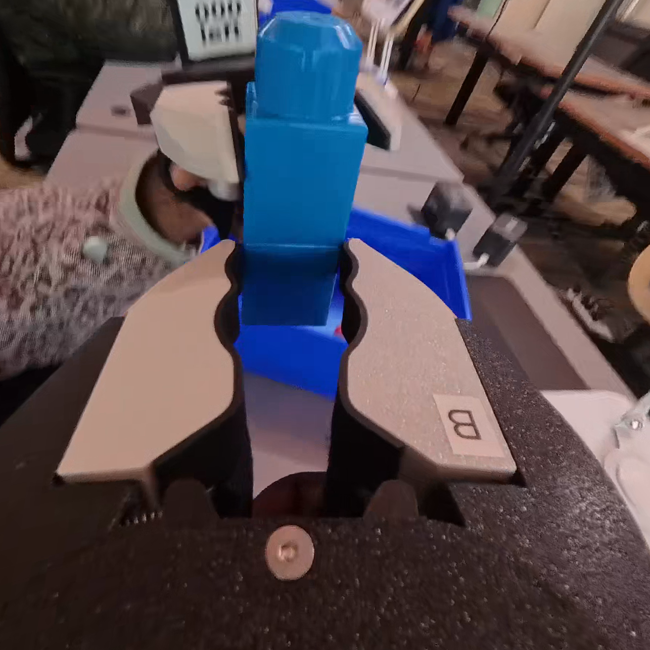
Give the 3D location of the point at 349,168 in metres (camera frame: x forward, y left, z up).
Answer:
(0.108, -0.007, 0.044)

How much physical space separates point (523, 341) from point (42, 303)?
0.555 metres

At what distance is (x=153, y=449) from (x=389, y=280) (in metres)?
0.068

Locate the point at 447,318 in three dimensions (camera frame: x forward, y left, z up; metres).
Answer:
(0.097, -0.028, 0.003)

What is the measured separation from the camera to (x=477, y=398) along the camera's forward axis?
3.14 inches

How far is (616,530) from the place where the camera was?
6.4 centimetres

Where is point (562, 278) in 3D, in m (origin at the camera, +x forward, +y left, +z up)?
(2.103, -1.172, 0.258)

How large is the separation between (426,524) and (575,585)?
0.063 feet

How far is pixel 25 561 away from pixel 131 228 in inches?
9.77

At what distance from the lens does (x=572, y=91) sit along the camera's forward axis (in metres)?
2.000

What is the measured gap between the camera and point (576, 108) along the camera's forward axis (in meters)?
1.774

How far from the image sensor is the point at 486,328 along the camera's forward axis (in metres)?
0.570

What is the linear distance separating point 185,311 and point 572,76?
0.836m

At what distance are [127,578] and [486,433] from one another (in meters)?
0.057

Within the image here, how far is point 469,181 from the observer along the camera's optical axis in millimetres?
2588

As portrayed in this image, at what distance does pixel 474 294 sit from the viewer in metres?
0.612

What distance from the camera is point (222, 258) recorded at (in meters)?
0.111

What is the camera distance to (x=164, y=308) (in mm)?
93
